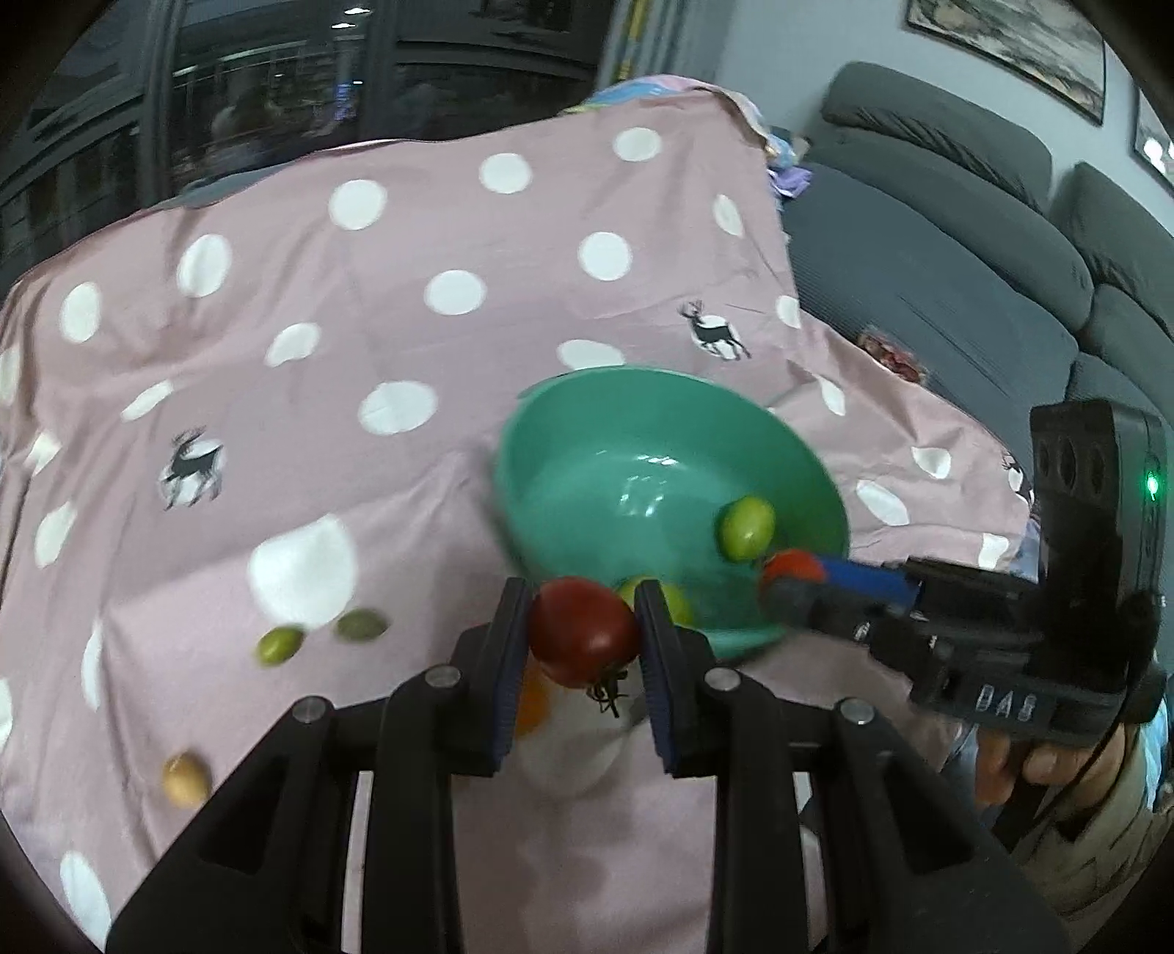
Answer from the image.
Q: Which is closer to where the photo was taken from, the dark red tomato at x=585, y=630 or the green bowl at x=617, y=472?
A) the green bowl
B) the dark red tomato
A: B) the dark red tomato
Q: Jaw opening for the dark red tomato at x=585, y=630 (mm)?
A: 27mm
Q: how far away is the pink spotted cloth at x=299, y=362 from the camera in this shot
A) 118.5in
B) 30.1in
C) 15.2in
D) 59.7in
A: C) 15.2in
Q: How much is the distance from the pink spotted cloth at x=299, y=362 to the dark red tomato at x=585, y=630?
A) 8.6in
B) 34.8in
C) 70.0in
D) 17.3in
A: D) 17.3in
